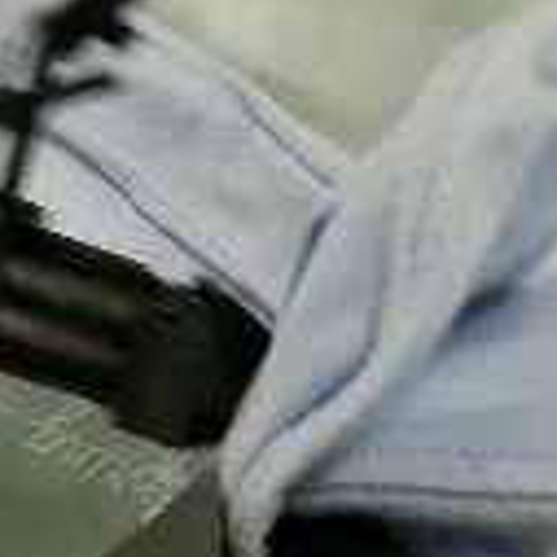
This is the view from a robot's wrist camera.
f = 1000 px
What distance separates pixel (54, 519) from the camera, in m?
0.476 m
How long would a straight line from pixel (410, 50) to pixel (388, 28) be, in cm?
1.7 cm
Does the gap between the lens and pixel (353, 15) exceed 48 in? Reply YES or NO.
NO
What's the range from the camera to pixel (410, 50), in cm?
49.6 cm
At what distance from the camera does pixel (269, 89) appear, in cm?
52.0 cm
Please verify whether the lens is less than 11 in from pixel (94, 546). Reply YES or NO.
NO
